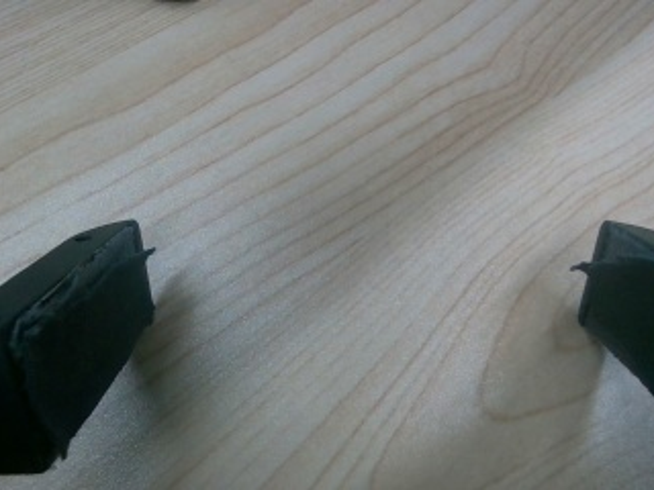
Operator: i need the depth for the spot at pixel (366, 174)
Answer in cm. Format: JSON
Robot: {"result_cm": 13.9}
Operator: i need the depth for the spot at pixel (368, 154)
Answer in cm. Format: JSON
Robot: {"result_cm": 14.2}
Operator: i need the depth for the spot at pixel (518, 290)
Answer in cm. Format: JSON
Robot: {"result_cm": 12.5}
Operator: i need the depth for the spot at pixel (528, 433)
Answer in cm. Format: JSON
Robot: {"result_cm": 11.0}
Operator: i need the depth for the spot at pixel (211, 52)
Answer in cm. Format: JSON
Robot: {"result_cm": 15.9}
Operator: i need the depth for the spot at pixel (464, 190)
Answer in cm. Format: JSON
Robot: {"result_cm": 13.7}
